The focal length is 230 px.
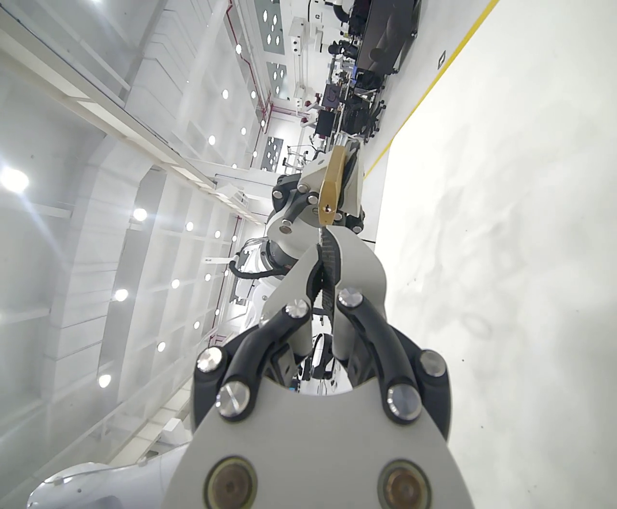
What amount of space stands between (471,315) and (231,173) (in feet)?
17.283

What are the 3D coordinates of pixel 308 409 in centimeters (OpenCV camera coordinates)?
(0.0, 4.2, 5.6)

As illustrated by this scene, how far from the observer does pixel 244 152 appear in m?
6.033

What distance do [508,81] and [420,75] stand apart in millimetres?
2897

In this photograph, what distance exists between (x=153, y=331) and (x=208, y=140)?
398.7cm

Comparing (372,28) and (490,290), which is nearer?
(490,290)

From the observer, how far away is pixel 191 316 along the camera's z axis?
560.8 centimetres

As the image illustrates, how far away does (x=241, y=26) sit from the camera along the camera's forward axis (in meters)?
4.666

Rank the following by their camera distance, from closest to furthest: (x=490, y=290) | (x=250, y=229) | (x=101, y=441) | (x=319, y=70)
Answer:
1. (x=490, y=290)
2. (x=101, y=441)
3. (x=319, y=70)
4. (x=250, y=229)

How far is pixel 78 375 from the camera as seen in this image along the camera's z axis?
283.2 centimetres

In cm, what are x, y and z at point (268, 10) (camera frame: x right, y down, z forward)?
(-86.3, -504.4, 469.7)

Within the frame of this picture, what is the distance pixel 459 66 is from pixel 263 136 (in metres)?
6.662

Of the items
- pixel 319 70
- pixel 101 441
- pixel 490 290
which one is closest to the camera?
pixel 490 290

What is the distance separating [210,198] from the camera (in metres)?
5.479

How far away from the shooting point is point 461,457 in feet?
0.623

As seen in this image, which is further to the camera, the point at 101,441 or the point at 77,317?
the point at 101,441

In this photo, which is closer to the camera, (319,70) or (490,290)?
(490,290)

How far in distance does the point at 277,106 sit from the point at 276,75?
2.306 ft

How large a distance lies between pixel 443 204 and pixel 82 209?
3.883m

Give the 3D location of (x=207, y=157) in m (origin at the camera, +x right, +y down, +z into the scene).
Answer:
(-2.144, -1.824, 4.842)

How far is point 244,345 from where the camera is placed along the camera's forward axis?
0.234ft

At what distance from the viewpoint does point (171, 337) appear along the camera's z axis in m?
4.942

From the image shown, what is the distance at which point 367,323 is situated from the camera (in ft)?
0.252
